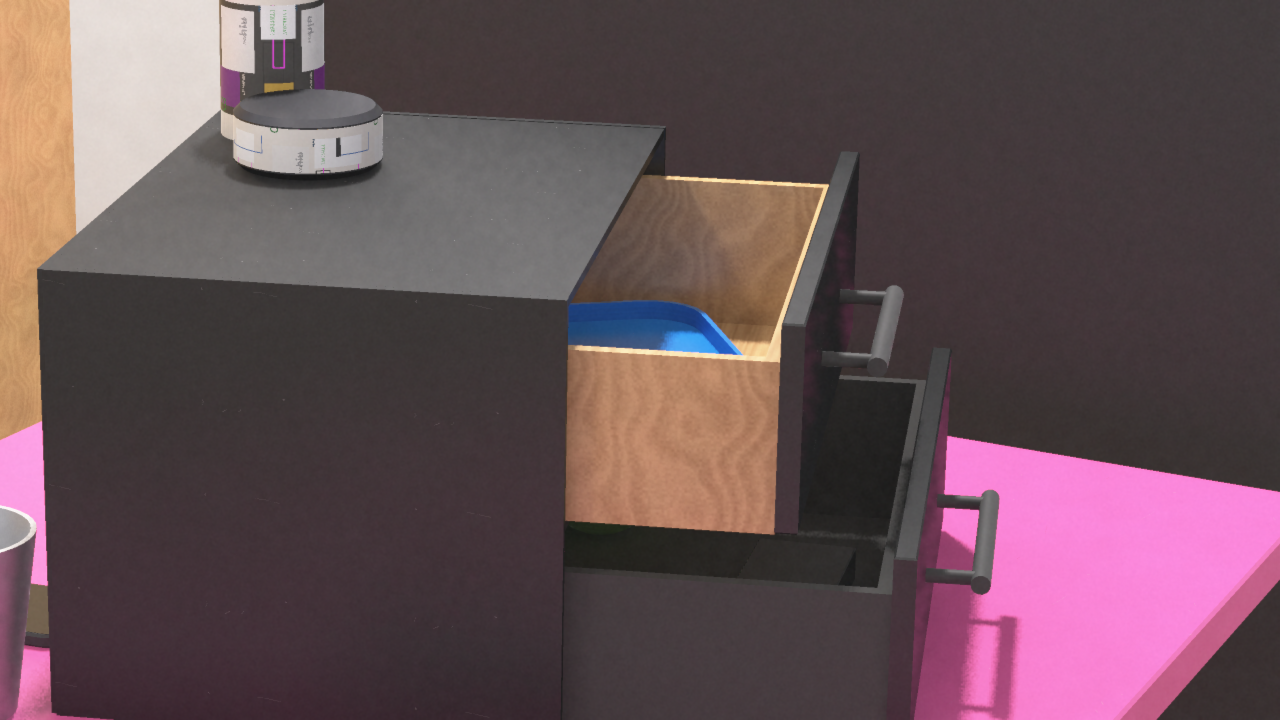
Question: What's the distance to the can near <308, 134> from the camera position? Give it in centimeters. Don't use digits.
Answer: one hundred eighty-seven centimetres

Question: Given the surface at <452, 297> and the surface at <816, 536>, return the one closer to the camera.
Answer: the surface at <452, 297>

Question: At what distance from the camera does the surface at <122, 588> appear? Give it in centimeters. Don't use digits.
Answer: one hundred seventy-four centimetres

